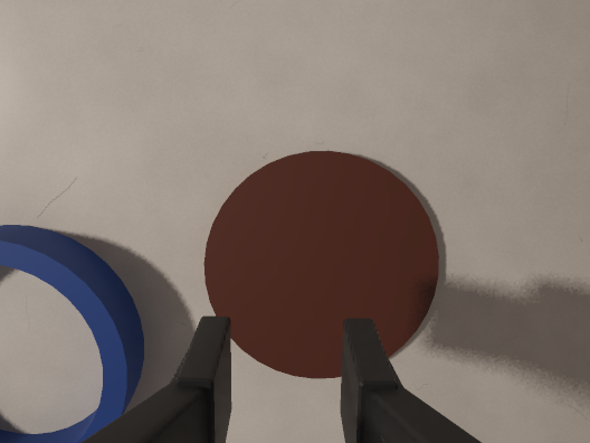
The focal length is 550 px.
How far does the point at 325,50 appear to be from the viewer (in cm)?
19.1

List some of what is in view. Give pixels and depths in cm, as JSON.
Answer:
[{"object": "coaster", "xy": [320, 260], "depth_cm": 20.0}]

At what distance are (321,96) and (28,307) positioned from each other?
0.13 metres

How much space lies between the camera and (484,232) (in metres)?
0.20

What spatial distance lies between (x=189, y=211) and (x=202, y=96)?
0.136 feet

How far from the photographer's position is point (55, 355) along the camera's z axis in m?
0.21

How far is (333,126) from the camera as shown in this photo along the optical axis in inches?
7.71

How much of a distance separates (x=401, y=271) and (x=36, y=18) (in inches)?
6.13

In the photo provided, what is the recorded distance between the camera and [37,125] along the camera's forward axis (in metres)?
0.19

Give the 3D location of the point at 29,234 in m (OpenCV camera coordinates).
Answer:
(-0.092, 0.004, 0.189)

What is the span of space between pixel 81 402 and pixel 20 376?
2.5 cm

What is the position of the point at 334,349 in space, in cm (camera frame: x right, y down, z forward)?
(1.5, 4.8, 20.7)

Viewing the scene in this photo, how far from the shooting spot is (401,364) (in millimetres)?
213

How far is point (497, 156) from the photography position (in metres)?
0.20

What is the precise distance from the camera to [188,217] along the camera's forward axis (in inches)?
7.89
